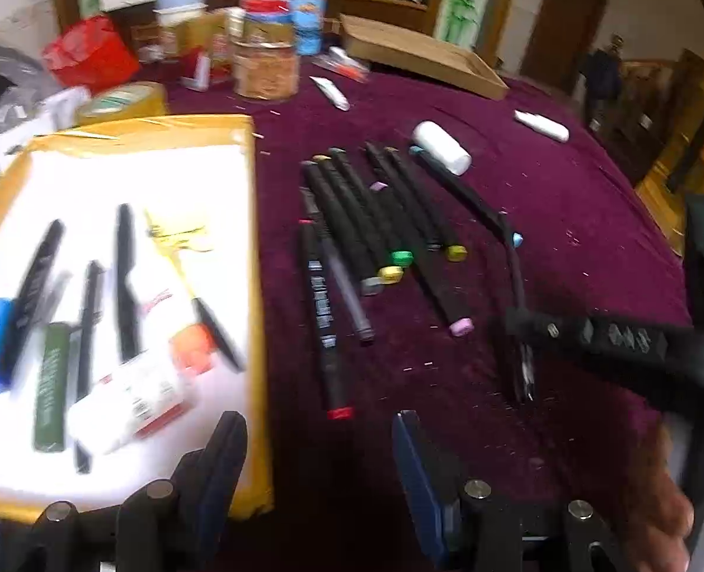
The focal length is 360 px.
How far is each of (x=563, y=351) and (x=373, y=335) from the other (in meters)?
0.115

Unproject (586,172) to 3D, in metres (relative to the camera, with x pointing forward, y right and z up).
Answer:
(0.476, 0.376, 0.191)

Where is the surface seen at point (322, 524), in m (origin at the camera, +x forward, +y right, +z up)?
(0.147, -0.013, -0.114)

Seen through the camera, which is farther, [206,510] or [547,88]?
[547,88]

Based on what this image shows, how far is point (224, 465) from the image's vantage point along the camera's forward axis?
83mm

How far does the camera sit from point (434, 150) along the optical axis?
13.88 inches

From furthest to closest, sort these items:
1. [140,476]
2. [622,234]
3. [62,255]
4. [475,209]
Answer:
1. [622,234]
2. [475,209]
3. [62,255]
4. [140,476]

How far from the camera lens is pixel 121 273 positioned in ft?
0.637

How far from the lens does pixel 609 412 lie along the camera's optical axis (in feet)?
0.705

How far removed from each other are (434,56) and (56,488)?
87.7cm

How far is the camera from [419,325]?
233 millimetres

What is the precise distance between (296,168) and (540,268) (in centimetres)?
23.9

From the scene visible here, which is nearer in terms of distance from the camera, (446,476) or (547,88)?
(446,476)

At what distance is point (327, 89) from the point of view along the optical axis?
445 mm

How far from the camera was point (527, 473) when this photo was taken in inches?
7.05

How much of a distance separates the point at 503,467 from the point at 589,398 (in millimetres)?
101

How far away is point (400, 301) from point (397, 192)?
108mm

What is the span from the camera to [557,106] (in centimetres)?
68.9

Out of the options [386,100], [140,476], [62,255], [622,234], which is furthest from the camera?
[386,100]

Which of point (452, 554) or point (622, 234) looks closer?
point (452, 554)

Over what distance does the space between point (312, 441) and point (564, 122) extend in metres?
0.784

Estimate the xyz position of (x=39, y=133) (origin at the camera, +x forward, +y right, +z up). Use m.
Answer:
(0.557, -0.708, 0.389)

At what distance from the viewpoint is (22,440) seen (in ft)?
0.398
